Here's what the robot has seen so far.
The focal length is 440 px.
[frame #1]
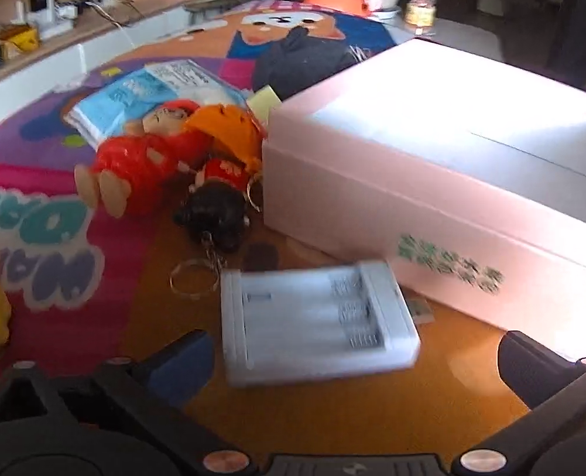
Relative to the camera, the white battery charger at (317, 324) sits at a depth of 6.7 inches.
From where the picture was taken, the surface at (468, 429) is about 5.8 inches away.
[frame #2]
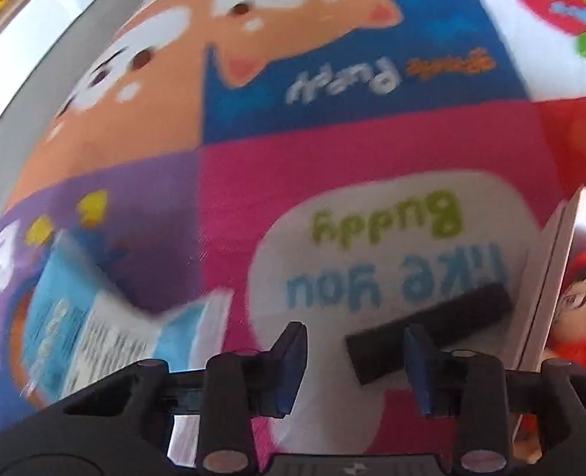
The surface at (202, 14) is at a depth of 11.3 inches.
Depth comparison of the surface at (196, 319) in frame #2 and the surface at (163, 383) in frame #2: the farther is the surface at (196, 319) in frame #2.
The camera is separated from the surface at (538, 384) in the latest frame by 3.1 inches.
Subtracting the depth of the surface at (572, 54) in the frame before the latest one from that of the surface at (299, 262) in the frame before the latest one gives -54.7 inches.
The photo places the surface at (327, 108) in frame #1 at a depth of 8.9 inches.
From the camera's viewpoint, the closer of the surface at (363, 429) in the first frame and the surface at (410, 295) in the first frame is the surface at (363, 429) in the first frame.
